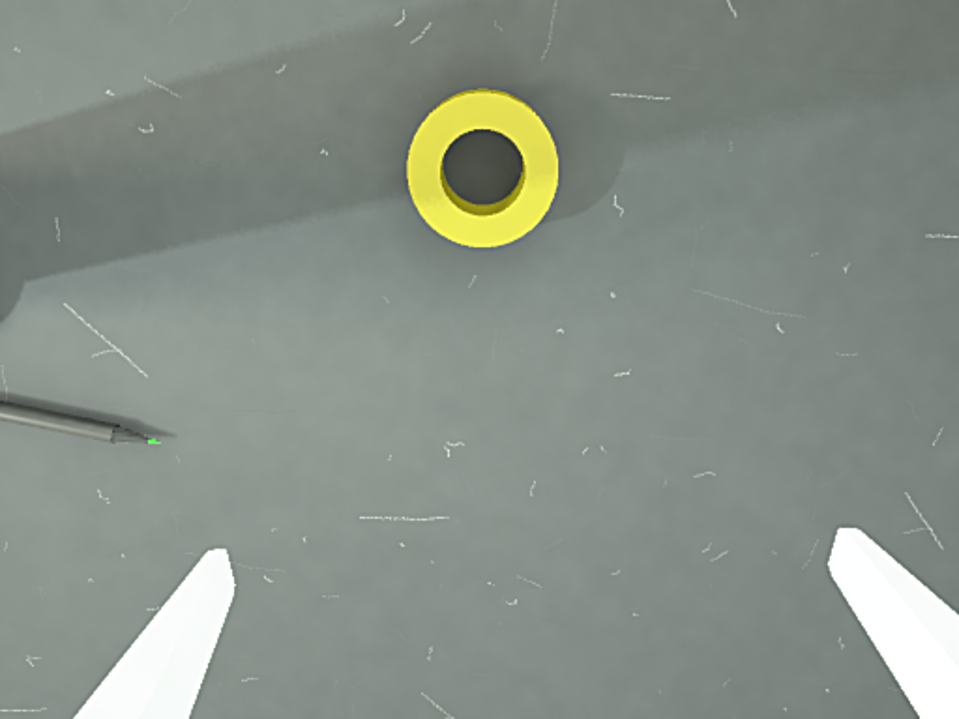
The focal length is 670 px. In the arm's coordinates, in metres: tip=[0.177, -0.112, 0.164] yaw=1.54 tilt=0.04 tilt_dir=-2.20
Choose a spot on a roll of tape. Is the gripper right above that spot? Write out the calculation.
Roll of tape: pixel (478, 216)
Spot straight below the gripper: (506, 258)
Gap right in the picture ≈ -0.011 m
Gap up in the picture ≈ 0.022 m
Picture right, in the arm's axes = (cos(yaw), sin(yaw)) = (cos(1.54), sin(1.54)) = (0.031, 1.000)
Picture up, in the arm's axes = (-sin(yaw), cos(yaw)) = (-1.000, 0.031)
Move = gap right × picture right + gap up × picture up = -0.011 × (0.031, 1.000) + 0.022 × (-1.000, 0.031) = (-0.022, -0.010) m
New position = tip + move = (0.177, -0.112) + (-0.022, -0.010) = (0.155, -0.122) m
Length of the move = √((-0.022)² + (-0.010)²) = 0.024 m
Lined up (within 0.02 m)? 0.024 ≥ 0.02, so no
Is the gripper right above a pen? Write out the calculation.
Pen: pixel (70, 424)
Spot straight below the gripper: (506, 258)
Gap right in the picture ≈ -0.203 m
Gap up in the picture ≈ -0.074 m
Picture right, in the arm's axes = (cos(yaw), sin(yaw)) = (cos(1.54), sin(1.54)) = (0.031, 1.000)
Picture up, in the arm's axes = (-sin(yaw), cos(yaw)) = (-1.000, 0.031)
Move = gap right × picture right + gap up × picture up = -0.203 × (0.031, 1.000) + (-0.074) × (-1.000, 0.031) = (0.068, -0.205) m
New position = tip + move = (0.177, -0.112) + (0.068, -0.205) = (0.245, -0.317) m
Length of the move = √(0.068² + (-0.205)²) = 0.216 m
Lined up (within 0.02 m)? 0.216 ≥ 0.02, so no
